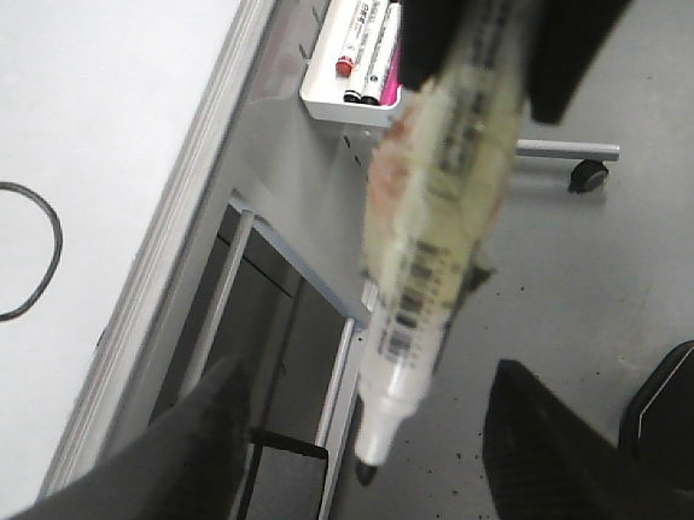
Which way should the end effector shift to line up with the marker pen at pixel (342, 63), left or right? left
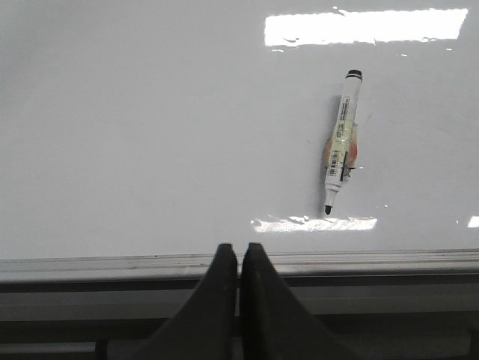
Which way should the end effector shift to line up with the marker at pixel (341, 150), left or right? right
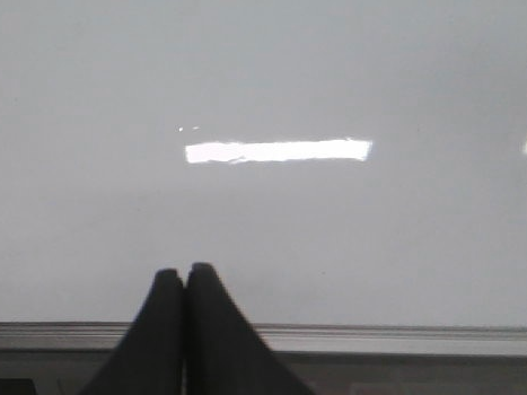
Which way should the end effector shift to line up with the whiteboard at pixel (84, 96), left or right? left
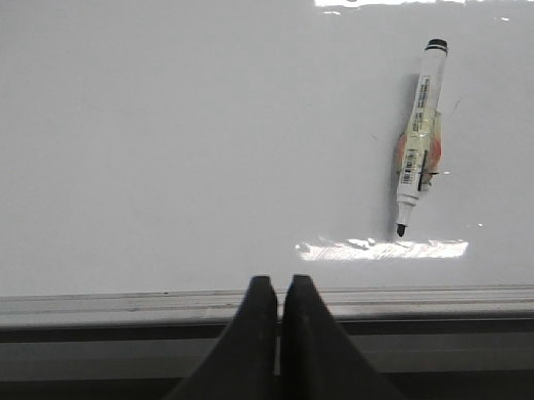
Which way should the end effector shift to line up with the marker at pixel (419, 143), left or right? right
